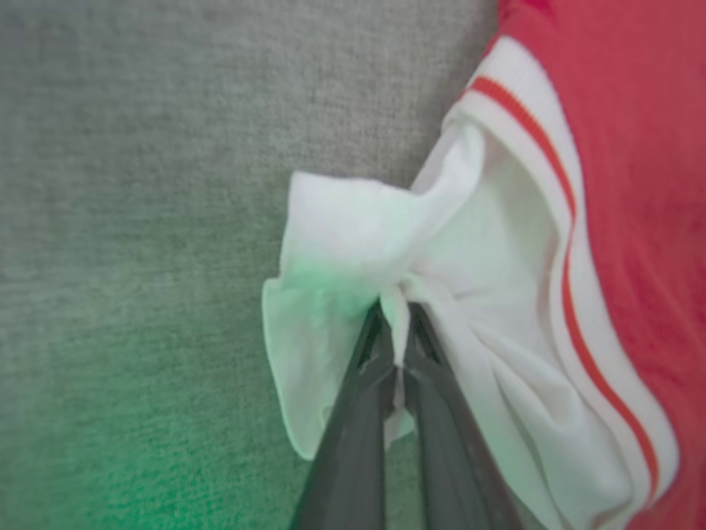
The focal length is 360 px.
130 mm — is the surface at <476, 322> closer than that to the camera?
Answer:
Yes.
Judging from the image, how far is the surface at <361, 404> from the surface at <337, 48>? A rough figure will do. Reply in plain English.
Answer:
The estimated distance from the surface at <337, 48> to the surface at <361, 404> is 70 mm.
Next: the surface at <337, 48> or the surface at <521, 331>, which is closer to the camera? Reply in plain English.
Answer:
Of the surface at <337, 48> and the surface at <521, 331>, the lower depth value goes to the surface at <337, 48>.
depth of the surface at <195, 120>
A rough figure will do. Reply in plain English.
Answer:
Judging by eye, the surface at <195, 120> is 70 mm from the camera.
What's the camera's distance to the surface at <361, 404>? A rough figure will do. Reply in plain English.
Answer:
In this image, the depth of the surface at <361, 404> is roughly 68 mm.
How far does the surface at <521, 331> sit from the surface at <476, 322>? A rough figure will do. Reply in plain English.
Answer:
The surface at <521, 331> lies at a distance from the surface at <476, 322> of about 14 mm.
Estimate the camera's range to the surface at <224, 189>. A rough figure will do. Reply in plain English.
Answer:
Looking through the camera, the surface at <224, 189> is about 72 mm away.
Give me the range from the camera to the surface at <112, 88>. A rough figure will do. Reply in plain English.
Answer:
The camera is separated from the surface at <112, 88> by 68 mm.
